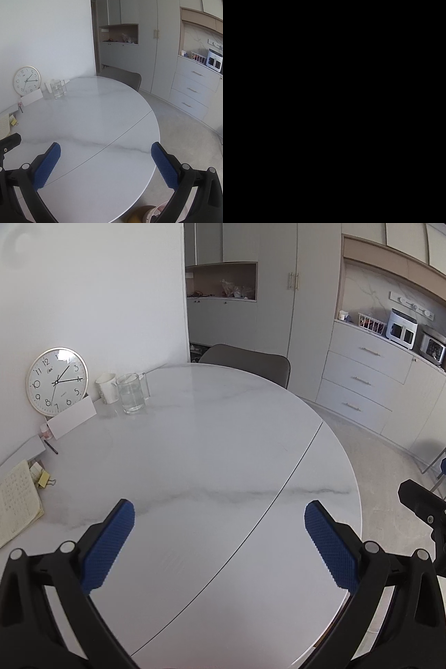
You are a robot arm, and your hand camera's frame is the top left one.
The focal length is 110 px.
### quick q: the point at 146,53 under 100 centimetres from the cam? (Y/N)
N

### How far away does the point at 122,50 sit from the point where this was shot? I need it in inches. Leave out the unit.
83.7

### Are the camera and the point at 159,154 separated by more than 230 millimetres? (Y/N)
N

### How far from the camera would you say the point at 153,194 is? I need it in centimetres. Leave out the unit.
80.7

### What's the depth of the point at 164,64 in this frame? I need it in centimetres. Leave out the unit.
164.2

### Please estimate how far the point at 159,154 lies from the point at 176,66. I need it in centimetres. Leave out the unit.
191.4

